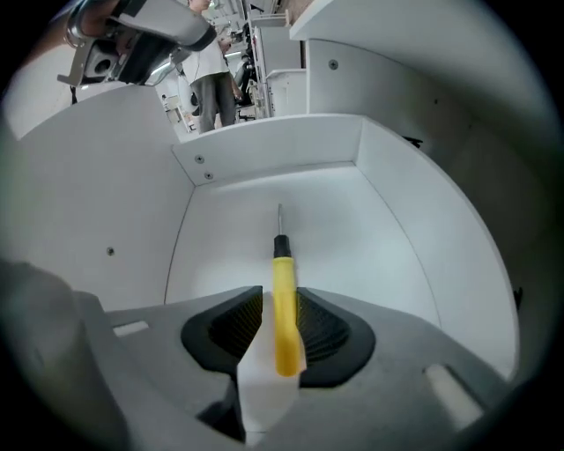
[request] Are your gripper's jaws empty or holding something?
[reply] Holding something
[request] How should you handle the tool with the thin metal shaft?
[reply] Grip its handle, keep the tip clear
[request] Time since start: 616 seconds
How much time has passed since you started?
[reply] 616 seconds have passed since the start.
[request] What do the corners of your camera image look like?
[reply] The corners are dark, as the wide-angle lens gives the view a rounded edge.
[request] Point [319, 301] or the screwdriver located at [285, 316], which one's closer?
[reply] point [319, 301]
